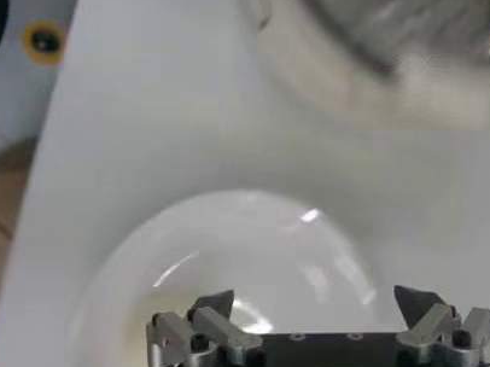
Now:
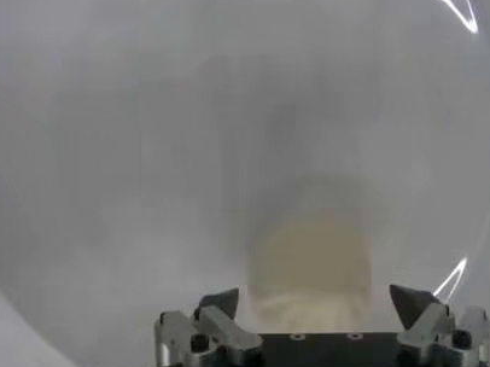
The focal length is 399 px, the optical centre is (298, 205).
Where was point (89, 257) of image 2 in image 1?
out of view
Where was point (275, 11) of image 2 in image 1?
[263, 266]
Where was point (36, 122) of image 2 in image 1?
[121, 299]
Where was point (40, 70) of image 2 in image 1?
[133, 274]
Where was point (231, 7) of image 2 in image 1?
[240, 260]
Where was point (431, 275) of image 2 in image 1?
out of view
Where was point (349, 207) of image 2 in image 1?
out of view
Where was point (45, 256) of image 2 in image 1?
out of view
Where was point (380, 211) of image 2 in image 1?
out of view
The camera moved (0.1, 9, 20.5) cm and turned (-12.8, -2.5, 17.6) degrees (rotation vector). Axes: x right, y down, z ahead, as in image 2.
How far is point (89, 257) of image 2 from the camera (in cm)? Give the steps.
In image 1: out of view, so can't triangulate
Estimated depth ~ 21.4 cm
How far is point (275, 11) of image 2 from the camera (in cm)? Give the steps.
In image 1: (263, 266)
Lens distortion: small
Corrected for the turn = (263, 266) rotated by (12.8, 2.5, -17.6) degrees = (287, 183)
Shift in y = 183 - 11 = 172 px
Pixels from centre = 183 - 205 = -22 px
Depth = (focal length * move down - pixels from centre * move ahead) / shift = (399 * 9 - (-22) * 20.5) / 172 = (3591 - (-451)) / 172 = 4042 / 172 = 23.5 cm
